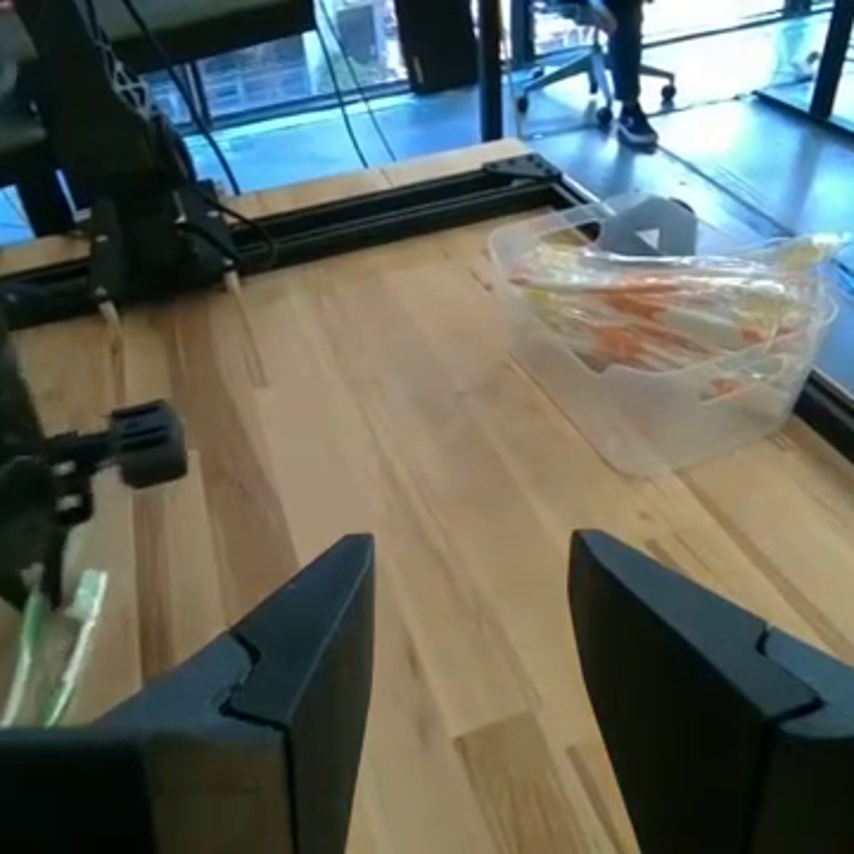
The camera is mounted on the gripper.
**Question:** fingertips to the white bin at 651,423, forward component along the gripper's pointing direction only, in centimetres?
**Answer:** 29.4

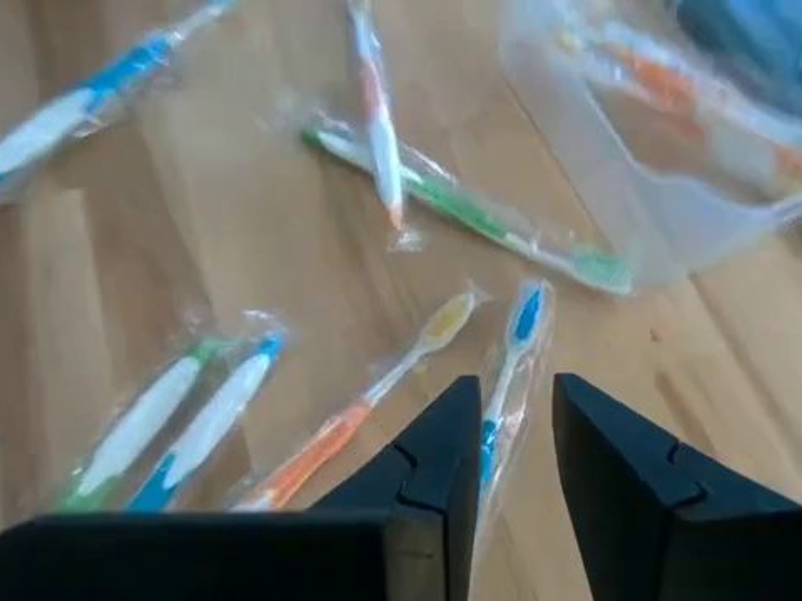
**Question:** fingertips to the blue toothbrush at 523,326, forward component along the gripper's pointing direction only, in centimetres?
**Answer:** 12.8

